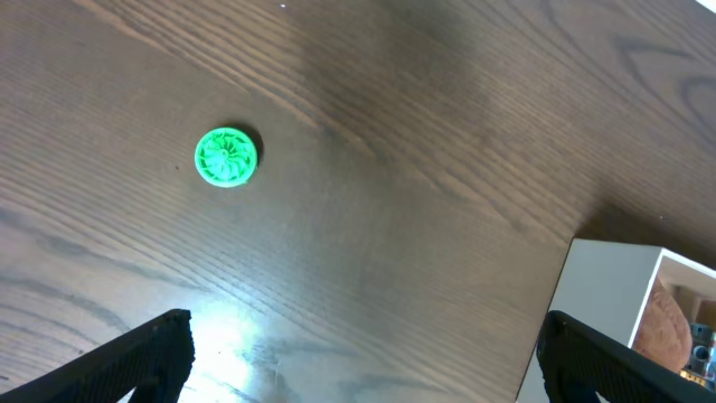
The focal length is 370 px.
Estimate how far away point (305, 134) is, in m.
0.352
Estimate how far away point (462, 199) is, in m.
0.376
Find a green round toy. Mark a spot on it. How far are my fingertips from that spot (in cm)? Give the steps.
Where the fingertips would meet: pixel (356, 330), depth ≈ 9.5 cm
Green round toy: pixel (225, 156), depth ≈ 31.5 cm
Forward = object depth − fingertip depth = 31.5 − 9.5 = 22.0 cm
Right of the fingertips ≈ -11.6 cm
Down from the fingertips ≈ -7.4 cm
Total distance = √(forward² + right² + down²) = √(22.0² + (-11.6)² + (-7.4)²) = 25.9 cm
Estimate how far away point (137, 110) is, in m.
0.327
